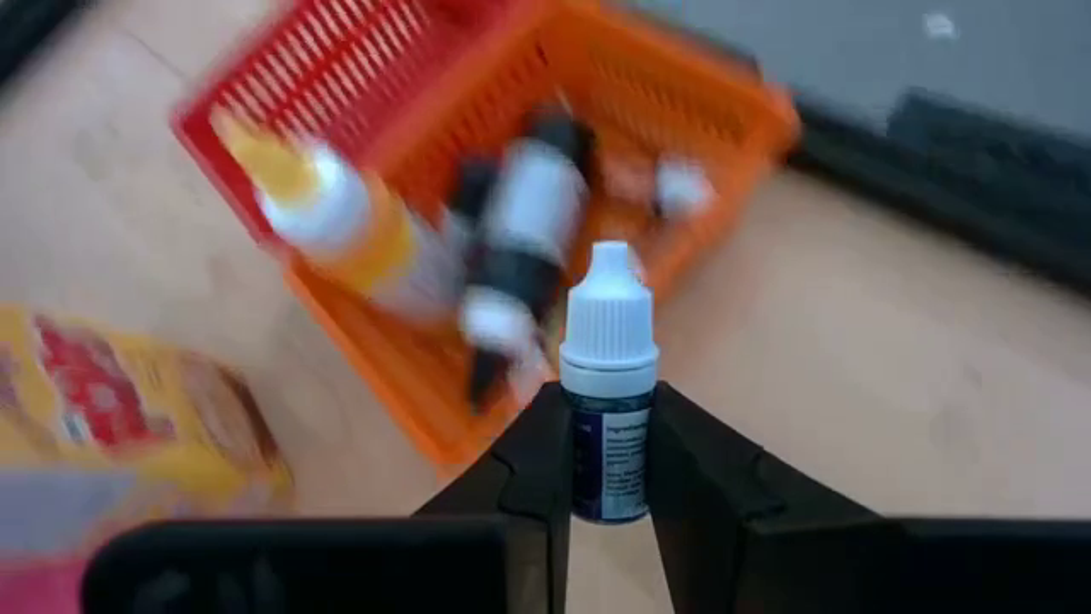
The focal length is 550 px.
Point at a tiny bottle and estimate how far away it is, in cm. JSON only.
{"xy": [607, 348], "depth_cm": 9.2}
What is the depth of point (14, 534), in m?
0.158
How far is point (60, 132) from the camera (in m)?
0.385
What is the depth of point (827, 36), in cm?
22.9
